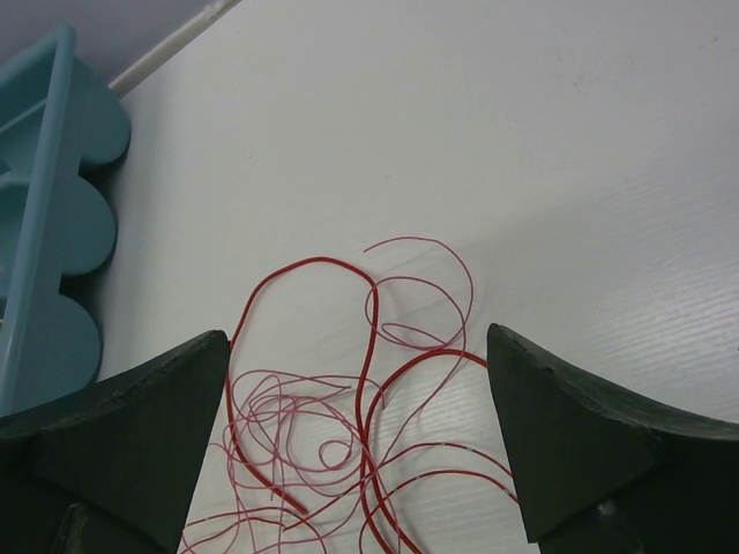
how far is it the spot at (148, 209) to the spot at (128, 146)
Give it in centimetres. 10.2 centimetres
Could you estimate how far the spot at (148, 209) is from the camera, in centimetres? 45.3 centimetres
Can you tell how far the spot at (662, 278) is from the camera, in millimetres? 223 millimetres
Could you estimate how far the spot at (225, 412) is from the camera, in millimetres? 341 millimetres
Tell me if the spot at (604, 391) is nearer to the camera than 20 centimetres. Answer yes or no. Yes
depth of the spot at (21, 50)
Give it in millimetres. 505 millimetres
